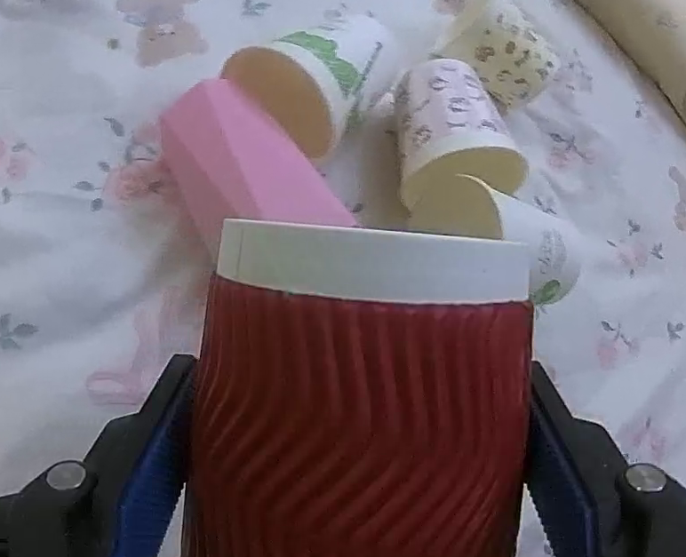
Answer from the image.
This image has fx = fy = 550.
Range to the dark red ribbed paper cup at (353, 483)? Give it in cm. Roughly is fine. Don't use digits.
Seven centimetres

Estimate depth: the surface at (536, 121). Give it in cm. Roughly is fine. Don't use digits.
Thirty-eight centimetres

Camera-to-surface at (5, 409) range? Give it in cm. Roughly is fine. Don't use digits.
Nineteen centimetres

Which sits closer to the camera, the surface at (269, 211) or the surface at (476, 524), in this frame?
The surface at (476, 524)

